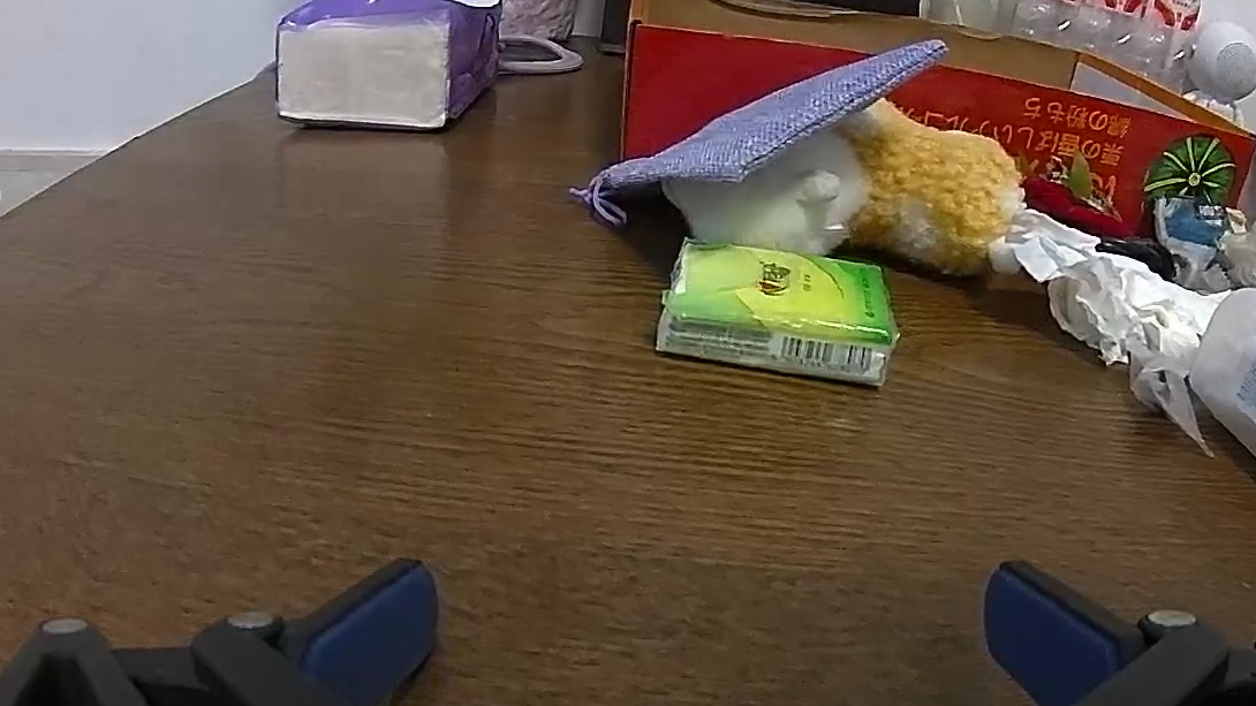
Query: Quick one: the green tissue pack or the red box, which is farther out from the camera?
1. the red box
2. the green tissue pack
Result: 1
Query: What length does the green tissue pack have?
1. 4 centimetres
2. 7 centimetres
Result: 2
Query: Distance from the red box located at (x=702, y=53) to the green tissue pack located at (x=759, y=308)?
1. 16 centimetres
2. 49 centimetres
3. 28 centimetres
Result: 1
